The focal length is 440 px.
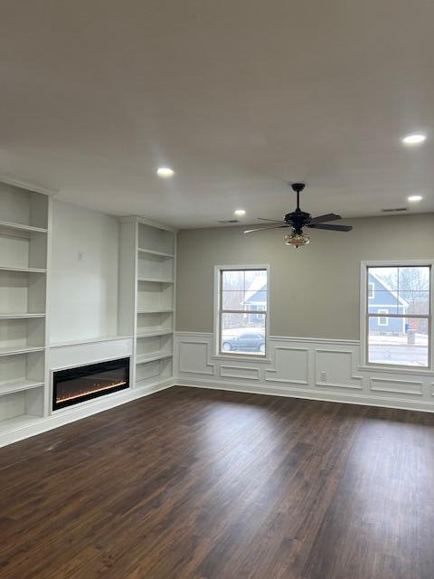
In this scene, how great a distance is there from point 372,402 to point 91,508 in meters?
4.40

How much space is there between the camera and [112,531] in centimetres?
281

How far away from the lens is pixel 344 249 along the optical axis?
651 cm

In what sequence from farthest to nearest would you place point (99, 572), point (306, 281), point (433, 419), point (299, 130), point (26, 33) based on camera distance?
point (306, 281) > point (433, 419) > point (299, 130) > point (99, 572) > point (26, 33)

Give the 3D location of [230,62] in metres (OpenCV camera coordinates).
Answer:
(0.07, -1.16, 2.25)

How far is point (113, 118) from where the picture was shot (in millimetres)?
2977

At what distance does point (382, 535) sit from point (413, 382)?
3649 millimetres

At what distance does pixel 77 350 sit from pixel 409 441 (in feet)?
13.0

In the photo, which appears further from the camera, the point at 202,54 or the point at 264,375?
the point at 264,375

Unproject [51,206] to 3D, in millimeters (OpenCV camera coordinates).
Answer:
(-1908, -951, 5035)

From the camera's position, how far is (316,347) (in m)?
6.64

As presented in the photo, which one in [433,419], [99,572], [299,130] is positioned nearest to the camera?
[99,572]

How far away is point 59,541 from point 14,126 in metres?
2.80

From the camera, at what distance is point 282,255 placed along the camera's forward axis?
693 cm

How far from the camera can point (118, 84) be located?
8.21ft

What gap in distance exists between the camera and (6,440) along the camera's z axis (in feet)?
14.6

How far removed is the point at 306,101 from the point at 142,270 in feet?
16.1

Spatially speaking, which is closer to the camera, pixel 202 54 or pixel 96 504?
pixel 202 54

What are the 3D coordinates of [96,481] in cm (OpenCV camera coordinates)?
(-99, 157, 358)

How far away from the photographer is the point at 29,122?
3.08m

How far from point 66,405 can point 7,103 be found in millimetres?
3629

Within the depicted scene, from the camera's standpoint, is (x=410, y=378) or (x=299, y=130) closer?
(x=299, y=130)

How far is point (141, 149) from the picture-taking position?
3.60 metres
